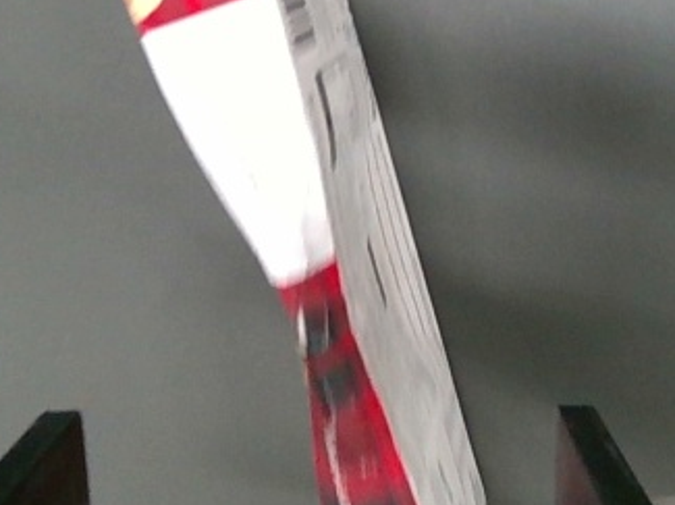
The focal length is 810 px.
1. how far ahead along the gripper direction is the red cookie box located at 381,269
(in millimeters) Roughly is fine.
113
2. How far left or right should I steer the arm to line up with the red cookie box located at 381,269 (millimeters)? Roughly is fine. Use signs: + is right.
+15
